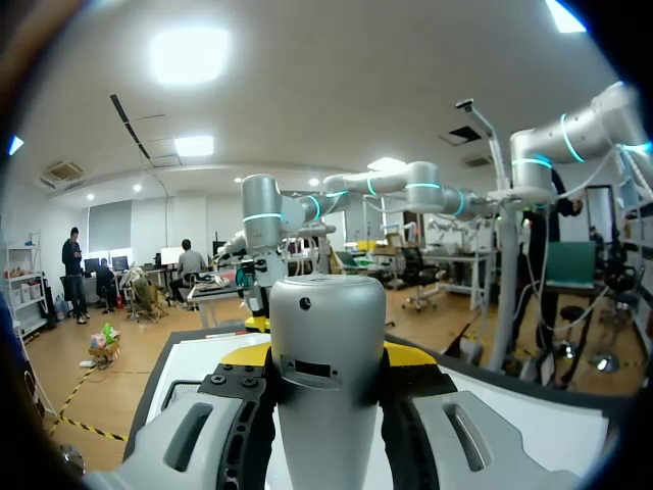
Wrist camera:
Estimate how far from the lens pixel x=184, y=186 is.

3.72 meters

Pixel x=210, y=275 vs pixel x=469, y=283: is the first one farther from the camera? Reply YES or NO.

NO

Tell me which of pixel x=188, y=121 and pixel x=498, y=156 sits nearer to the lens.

pixel x=498, y=156

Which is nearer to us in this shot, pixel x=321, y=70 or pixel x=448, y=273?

pixel x=321, y=70

